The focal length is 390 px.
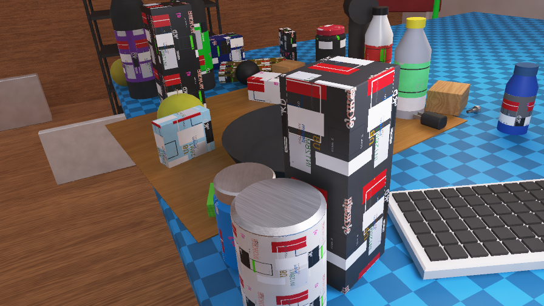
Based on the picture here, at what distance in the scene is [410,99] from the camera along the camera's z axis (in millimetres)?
665

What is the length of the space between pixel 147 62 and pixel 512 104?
2.291 ft

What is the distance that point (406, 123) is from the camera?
2.189 feet

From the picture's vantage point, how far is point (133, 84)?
34.17 inches

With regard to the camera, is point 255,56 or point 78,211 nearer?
point 255,56

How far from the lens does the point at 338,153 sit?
0.960 feet

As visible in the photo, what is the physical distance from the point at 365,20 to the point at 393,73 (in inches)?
21.37

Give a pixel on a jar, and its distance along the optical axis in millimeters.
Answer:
(329, 41), 935 millimeters

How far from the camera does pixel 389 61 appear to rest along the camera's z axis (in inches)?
30.50

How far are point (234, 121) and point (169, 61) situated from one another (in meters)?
0.169

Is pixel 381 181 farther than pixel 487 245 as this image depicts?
No

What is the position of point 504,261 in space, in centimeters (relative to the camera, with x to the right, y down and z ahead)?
(21.2, 9.9, 35.7)

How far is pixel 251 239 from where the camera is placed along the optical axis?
27.7cm

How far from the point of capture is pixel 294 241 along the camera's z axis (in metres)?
0.272

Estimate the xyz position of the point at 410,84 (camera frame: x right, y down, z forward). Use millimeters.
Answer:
(232, -114, 654)

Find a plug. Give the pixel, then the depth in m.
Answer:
(431, 119), 0.634 m

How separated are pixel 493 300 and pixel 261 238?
0.718 ft

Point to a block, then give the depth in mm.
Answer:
(447, 98), 676 mm

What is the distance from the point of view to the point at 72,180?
6.818 feet

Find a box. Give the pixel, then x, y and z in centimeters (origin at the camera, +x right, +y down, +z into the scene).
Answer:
[183, 135], at (-13.1, -2.6, 57.9)
